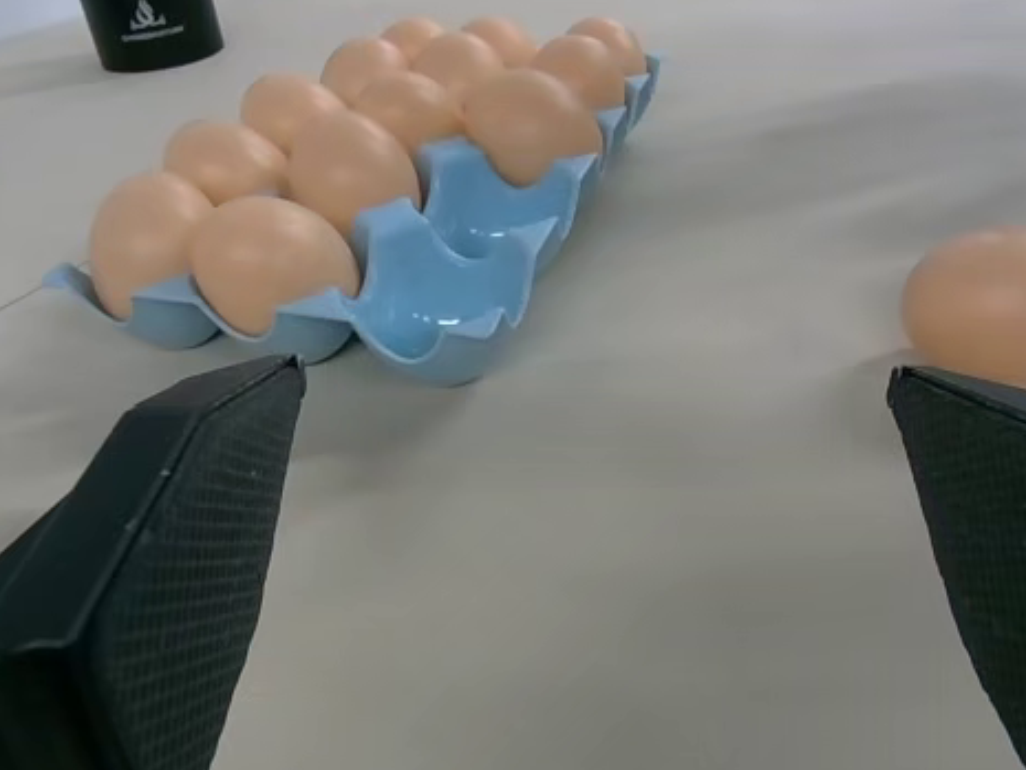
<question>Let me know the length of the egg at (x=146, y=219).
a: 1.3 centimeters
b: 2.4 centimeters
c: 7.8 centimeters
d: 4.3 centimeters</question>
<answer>d</answer>
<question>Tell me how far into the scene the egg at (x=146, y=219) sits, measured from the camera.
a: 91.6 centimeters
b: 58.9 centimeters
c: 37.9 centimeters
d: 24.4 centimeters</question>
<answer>d</answer>
